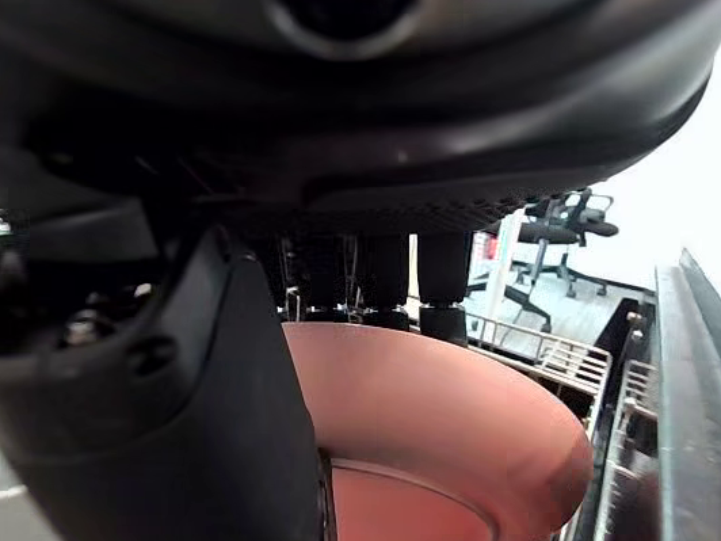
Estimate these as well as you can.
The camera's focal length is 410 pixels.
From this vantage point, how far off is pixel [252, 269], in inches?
2.6 in
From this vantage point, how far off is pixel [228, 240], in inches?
2.4 in
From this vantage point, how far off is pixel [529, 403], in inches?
4.5 in
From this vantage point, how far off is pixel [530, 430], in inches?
4.5 in
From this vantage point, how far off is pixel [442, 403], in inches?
4.3 in
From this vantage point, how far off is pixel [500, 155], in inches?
2.4 in
